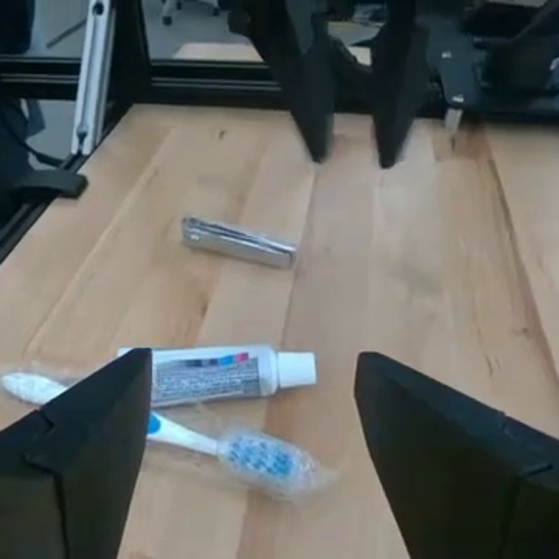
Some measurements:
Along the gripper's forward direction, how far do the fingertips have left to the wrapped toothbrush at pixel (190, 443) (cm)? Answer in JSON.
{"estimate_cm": 9.4}
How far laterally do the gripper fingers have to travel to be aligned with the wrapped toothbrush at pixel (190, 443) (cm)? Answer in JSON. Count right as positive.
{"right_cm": -2.2}
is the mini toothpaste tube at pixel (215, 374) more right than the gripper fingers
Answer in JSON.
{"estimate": false}
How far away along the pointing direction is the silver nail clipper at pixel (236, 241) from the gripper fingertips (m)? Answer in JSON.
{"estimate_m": 0.219}
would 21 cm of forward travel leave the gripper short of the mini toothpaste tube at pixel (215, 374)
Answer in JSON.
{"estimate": false}
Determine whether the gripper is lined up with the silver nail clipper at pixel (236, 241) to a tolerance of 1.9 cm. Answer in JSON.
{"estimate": false}
